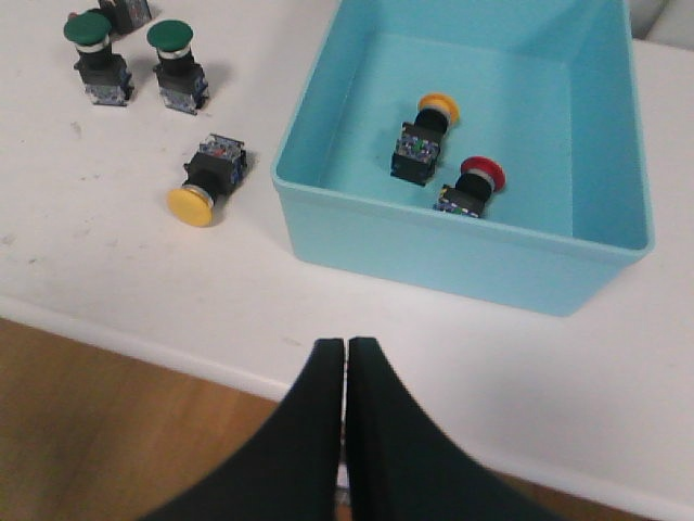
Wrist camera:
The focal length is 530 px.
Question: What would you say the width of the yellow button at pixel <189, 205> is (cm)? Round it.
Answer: 4 centimeters

